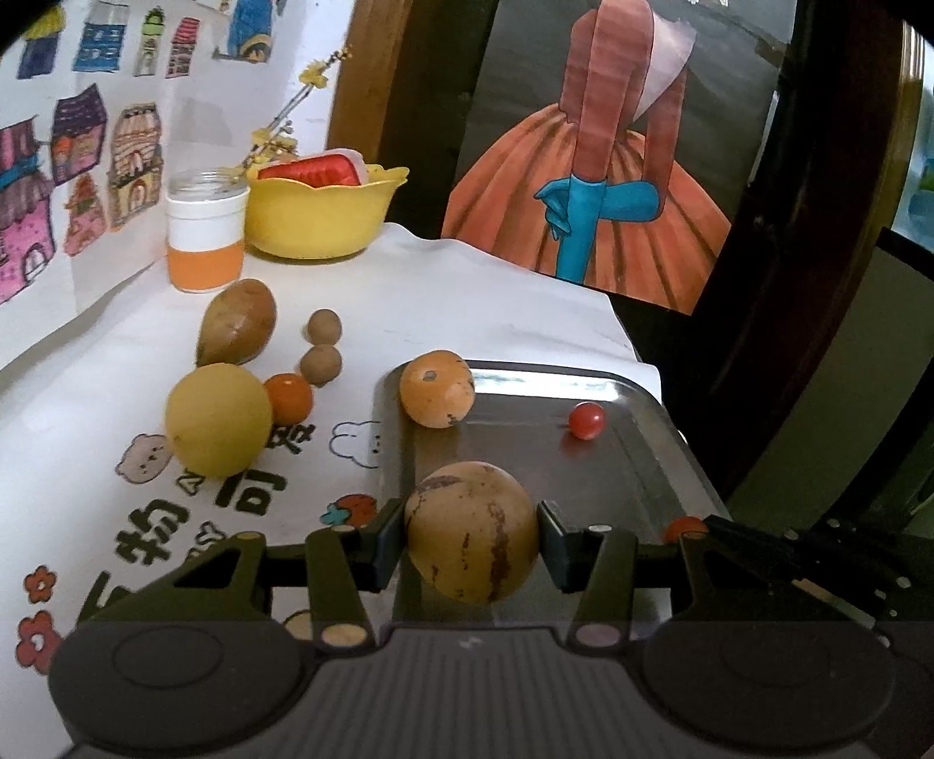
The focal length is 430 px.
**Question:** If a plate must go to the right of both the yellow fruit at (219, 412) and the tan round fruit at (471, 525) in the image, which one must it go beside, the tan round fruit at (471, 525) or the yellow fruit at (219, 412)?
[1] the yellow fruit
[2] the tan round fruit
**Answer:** 2

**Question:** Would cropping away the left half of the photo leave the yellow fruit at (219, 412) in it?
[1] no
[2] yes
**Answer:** 1

